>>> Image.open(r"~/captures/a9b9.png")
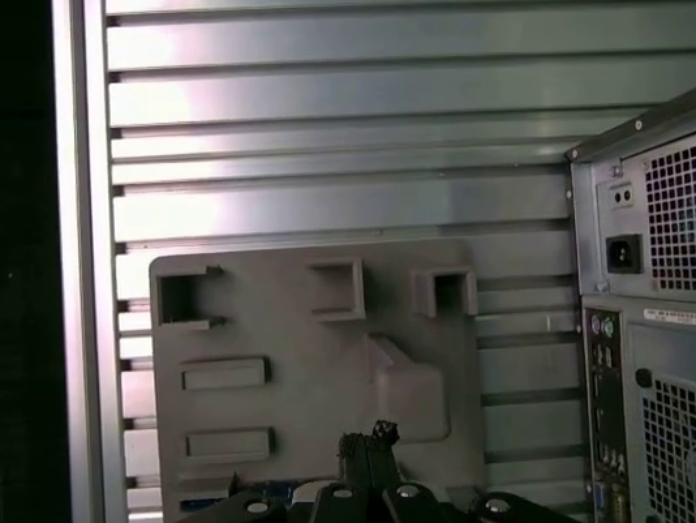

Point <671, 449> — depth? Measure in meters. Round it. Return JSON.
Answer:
{"estimate_m": 0.28}
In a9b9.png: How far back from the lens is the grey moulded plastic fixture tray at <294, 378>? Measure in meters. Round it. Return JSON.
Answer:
{"estimate_m": 0.35}
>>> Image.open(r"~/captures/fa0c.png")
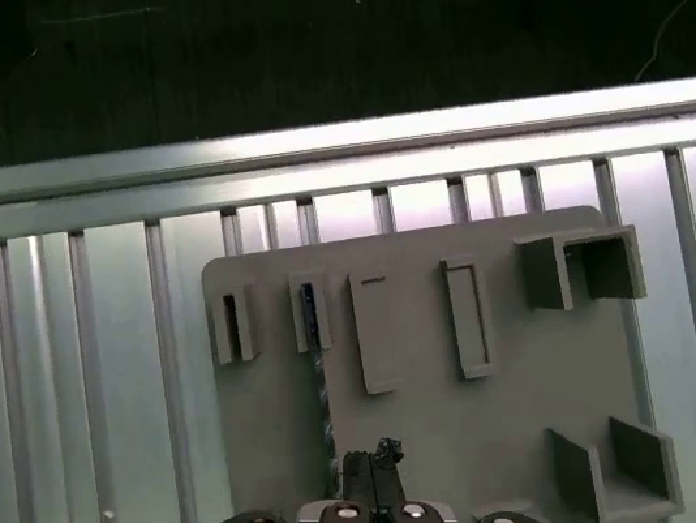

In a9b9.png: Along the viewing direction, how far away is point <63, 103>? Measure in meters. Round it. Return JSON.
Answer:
{"estimate_m": 0.35}
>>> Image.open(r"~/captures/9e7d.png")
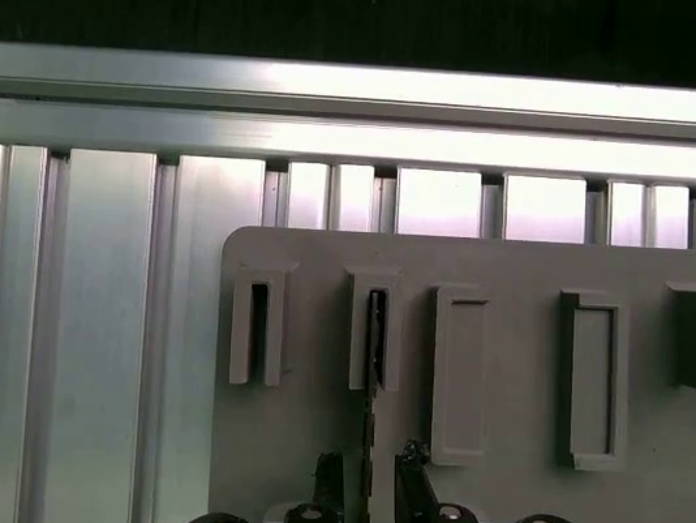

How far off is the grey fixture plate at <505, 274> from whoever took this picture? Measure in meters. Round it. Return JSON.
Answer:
{"estimate_m": 0.18}
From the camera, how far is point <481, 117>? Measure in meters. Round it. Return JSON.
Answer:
{"estimate_m": 0.19}
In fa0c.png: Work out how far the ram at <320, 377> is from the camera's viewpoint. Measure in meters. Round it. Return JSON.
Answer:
{"estimate_m": 0.25}
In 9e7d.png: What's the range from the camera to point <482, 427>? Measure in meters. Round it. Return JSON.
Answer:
{"estimate_m": 0.18}
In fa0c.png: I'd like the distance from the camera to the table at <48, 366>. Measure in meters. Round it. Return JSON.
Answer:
{"estimate_m": 0.26}
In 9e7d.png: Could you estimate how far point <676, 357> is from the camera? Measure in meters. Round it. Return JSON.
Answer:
{"estimate_m": 0.19}
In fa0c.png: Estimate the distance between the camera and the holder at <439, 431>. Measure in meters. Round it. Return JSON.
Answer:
{"estimate_m": 0.26}
